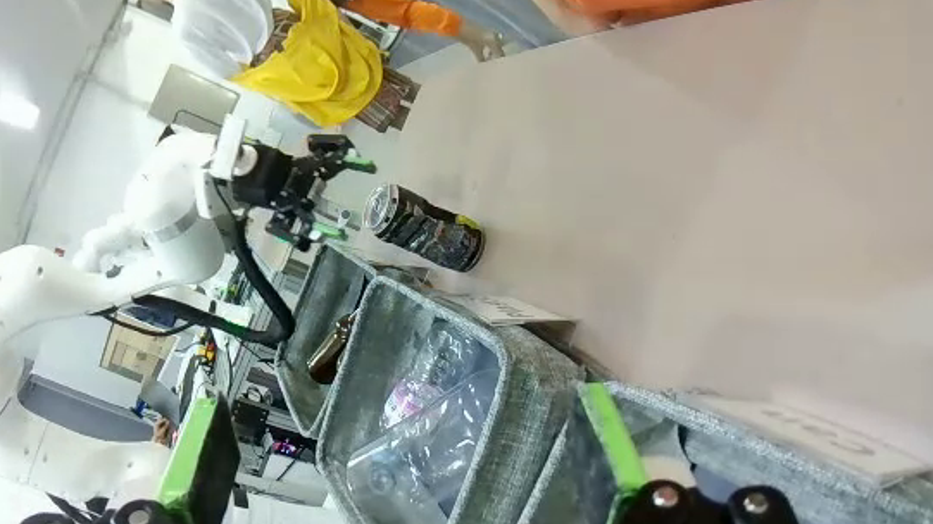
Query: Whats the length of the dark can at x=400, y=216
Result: 134 mm
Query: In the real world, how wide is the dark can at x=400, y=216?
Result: 53 mm
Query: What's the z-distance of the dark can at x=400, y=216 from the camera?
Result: 636 mm
